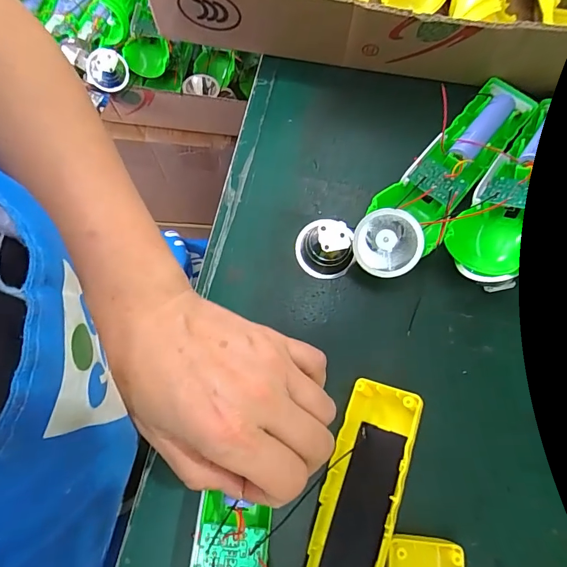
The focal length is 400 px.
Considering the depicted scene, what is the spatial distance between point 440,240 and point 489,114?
109mm

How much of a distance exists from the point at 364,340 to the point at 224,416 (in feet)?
0.435

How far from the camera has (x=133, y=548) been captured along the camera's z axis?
0.241m

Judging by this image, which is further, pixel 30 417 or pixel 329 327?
pixel 329 327

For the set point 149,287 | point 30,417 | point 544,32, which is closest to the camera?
point 30,417

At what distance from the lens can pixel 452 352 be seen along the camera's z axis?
0.276 metres

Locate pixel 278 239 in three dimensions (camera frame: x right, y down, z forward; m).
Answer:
(-0.004, -0.032, 0.293)

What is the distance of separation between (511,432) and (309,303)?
0.154 metres

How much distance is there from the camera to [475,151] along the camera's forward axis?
0.925 ft

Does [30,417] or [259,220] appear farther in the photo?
[259,220]

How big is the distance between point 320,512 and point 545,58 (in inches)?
13.68

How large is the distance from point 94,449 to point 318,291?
0.170m

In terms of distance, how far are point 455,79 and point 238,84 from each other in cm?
30.6

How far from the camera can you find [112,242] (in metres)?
0.200

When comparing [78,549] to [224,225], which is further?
[224,225]

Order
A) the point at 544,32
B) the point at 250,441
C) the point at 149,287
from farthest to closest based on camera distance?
1. the point at 544,32
2. the point at 149,287
3. the point at 250,441

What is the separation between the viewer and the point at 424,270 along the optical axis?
0.934 ft

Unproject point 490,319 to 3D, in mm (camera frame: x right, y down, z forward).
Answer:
(144, 25, 279)

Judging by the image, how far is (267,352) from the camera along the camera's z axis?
0.203 meters

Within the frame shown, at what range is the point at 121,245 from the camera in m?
0.201

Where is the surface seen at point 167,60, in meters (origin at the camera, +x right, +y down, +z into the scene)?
(-0.140, -0.268, 0.482)

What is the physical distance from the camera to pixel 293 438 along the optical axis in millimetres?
195

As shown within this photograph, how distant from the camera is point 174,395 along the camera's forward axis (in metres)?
0.181
